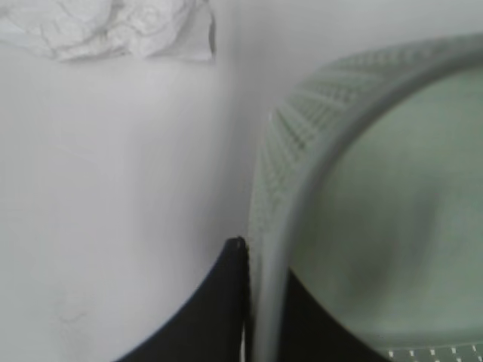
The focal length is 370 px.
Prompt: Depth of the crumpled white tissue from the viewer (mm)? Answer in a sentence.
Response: The z-distance from the camera to the crumpled white tissue is 163 mm.

